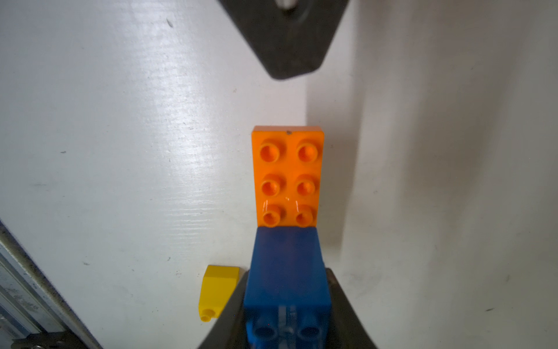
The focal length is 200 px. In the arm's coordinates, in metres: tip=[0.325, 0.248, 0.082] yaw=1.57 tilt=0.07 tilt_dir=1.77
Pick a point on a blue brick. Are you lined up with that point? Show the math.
Blue brick: at (286, 272)
Where the gripper would land: (283, 283)
Offset right in the image ≈ 0.001 m
Offset up in the image ≈ 0.019 m
Image right, in the arm's axes = (cos(yaw), sin(yaw)) = (cos(1.57), sin(1.57)) = (0.001, 1.000)
Image up, in the arm's axes = (-sin(yaw), cos(yaw)) = (-1.000, 0.001)
Move = offset right × image right + offset up × image up = 0.001 × (0.001, 1.000) + 0.019 × (-1.000, 0.001) = (-0.019, 0.001) m
Goal = tip + move = (0.325, 0.248) + (-0.019, 0.001) = (0.306, 0.249) m
Distance to move = √((-0.019)² + 0.001²) = 0.019 m
Lined up (within 0.02 m)? 0.019 < 0.02, so yes
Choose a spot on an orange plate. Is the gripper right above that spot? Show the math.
Orange plate: at (288, 172)
Where the gripper would land: (283, 283)
Offset right in the image ≈ 0.003 m
Offset up in the image ≈ 0.048 m
Image right, in the arm's axes = (cos(yaw), sin(yaw)) = (cos(1.57), sin(1.57)) = (0.001, 1.000)
Image up, in the arm's axes = (-sin(yaw), cos(yaw)) = (-1.000, 0.001)
Move = offset right × image right + offset up × image up = 0.003 × (0.001, 1.000) + 0.048 × (-1.000, 0.001) = (-0.048, 0.003) m
Goal = tip + move = (0.325, 0.248) + (-0.048, 0.003) = (0.277, 0.251) m
Distance to move = √((-0.048)² + 0.003²) = 0.048 m
Lined up (within 0.02 m)? 0.048 ≥ 0.02, so no
